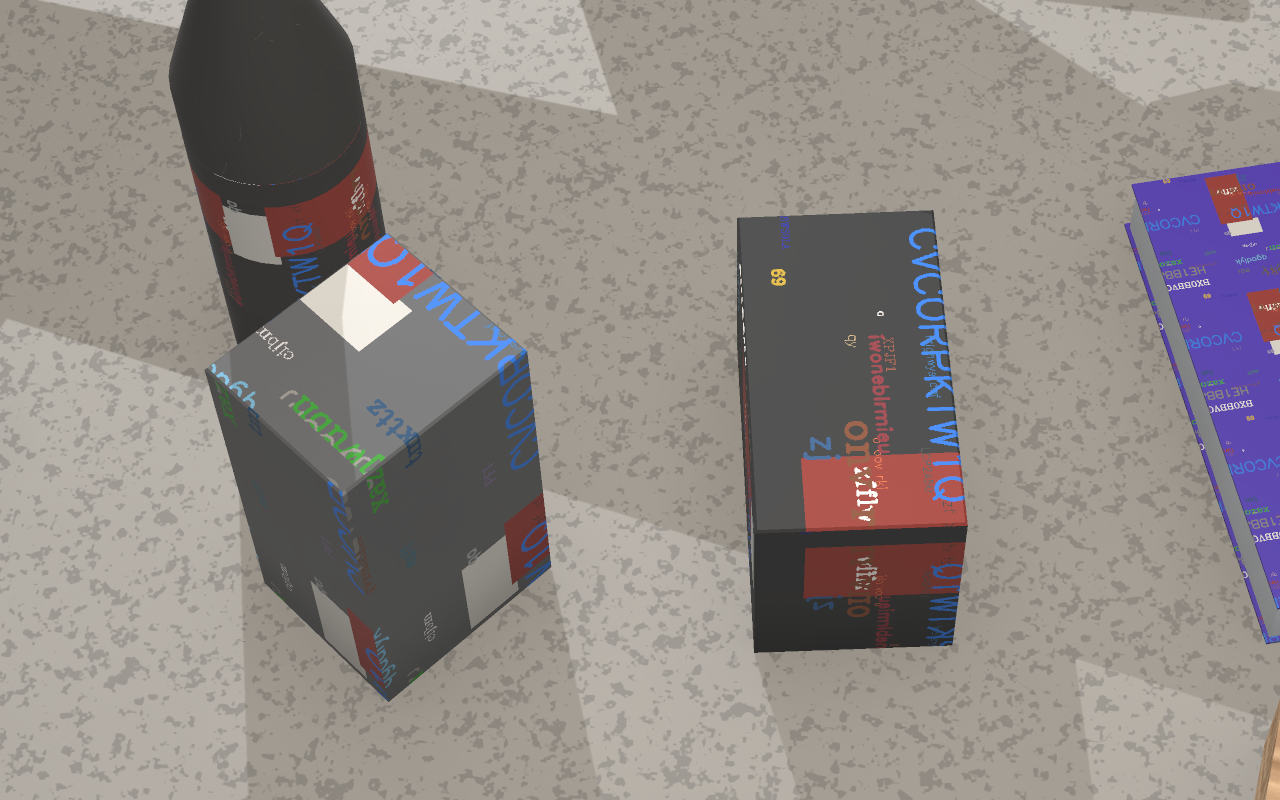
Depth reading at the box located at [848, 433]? 86.7 centimeters.
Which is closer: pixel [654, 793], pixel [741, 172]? Pixel [654, 793].
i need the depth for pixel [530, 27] 107.1 centimeters.
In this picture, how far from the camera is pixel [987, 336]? 98.1 centimeters.
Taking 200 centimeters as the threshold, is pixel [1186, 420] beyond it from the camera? No.
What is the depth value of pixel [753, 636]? 90.9 centimeters.
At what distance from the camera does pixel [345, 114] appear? 87.9 centimeters.
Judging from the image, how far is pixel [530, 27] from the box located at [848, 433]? 28.0 centimeters.
